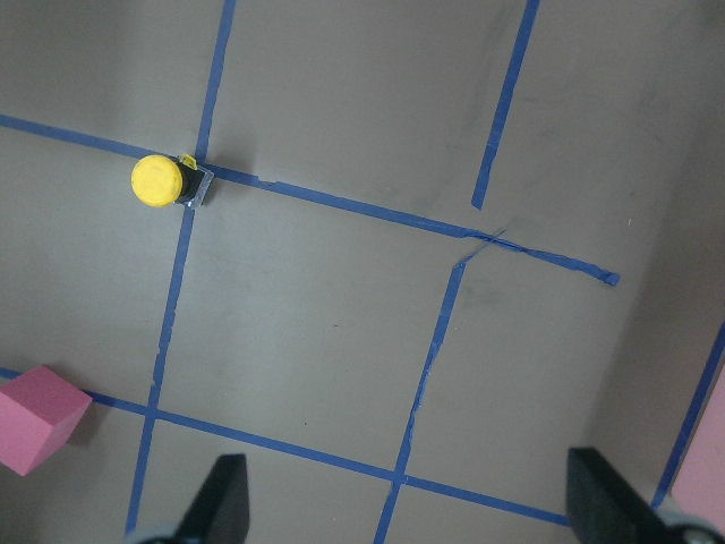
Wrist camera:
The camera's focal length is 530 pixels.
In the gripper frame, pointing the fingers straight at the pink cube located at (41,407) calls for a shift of 12 inches to the left and 4 inches down.
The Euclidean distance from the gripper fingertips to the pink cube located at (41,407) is 17 inches.
